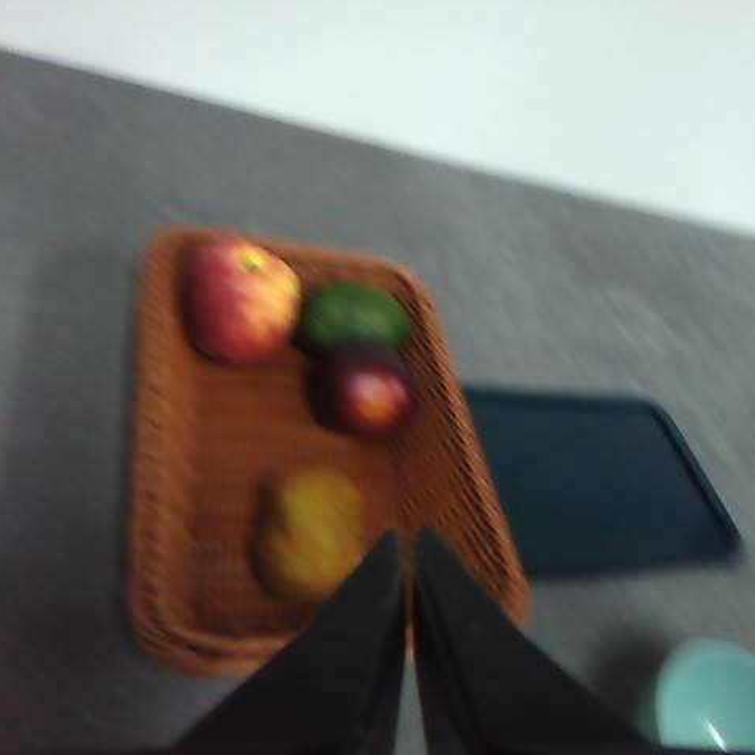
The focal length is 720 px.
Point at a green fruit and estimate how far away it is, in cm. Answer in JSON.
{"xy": [346, 311], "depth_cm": 47.5}
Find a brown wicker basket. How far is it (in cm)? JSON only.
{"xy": [217, 427], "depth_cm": 43.6}
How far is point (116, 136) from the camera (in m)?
0.61
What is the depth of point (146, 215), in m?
0.56
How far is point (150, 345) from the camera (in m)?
0.39
